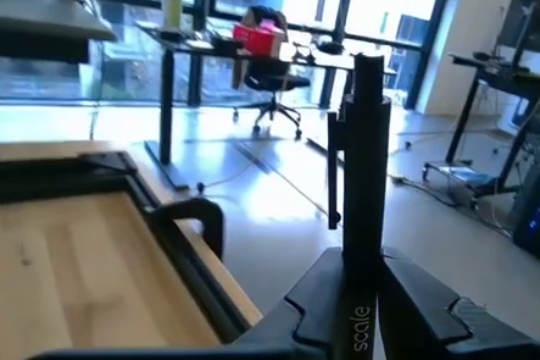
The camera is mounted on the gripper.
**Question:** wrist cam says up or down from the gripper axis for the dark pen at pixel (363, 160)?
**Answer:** up

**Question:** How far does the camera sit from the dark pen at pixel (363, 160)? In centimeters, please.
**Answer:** 9.2

